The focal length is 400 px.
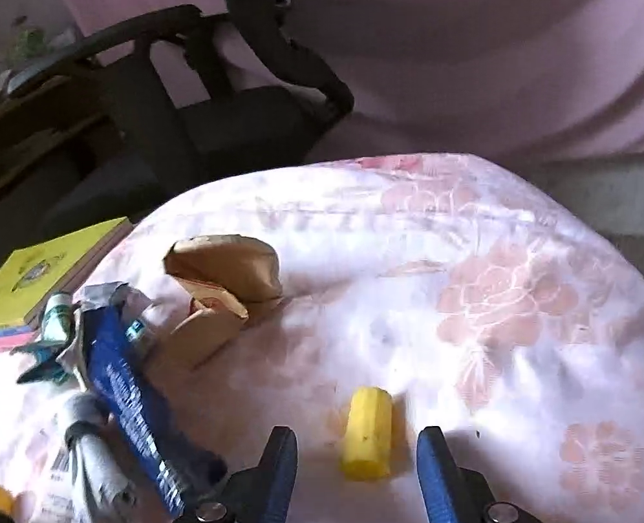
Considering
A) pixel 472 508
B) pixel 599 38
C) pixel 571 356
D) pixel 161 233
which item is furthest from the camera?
pixel 599 38

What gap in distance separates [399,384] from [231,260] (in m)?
0.085

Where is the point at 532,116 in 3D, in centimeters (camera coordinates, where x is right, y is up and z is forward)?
(47.3, 35.9, 79.3)

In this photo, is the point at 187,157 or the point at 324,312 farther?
the point at 187,157

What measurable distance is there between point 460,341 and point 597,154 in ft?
3.155

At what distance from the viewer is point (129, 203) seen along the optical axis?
0.472 m

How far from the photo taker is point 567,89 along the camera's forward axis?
727 millimetres

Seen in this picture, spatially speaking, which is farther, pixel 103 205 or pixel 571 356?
pixel 103 205

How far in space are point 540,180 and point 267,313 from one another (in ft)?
3.250

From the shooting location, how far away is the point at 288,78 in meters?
0.505

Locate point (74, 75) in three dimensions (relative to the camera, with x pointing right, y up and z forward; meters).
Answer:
(-0.277, 0.222, 0.351)

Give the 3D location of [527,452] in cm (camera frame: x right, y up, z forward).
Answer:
(6.1, -5.5, 9.7)

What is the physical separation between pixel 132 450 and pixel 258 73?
0.888 metres

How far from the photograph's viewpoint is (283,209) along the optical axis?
226 mm

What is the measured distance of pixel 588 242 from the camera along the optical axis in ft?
0.573

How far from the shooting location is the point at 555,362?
0.121 m

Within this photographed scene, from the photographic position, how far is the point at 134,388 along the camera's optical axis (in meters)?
0.108

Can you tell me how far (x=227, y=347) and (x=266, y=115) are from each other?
508 mm

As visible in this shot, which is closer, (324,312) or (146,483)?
(146,483)

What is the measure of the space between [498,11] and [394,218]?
78.4cm

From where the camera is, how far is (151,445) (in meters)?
0.095

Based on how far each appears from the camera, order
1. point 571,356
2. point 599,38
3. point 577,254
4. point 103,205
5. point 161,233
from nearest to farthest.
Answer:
point 571,356 < point 577,254 < point 161,233 < point 103,205 < point 599,38

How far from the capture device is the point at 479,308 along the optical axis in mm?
150
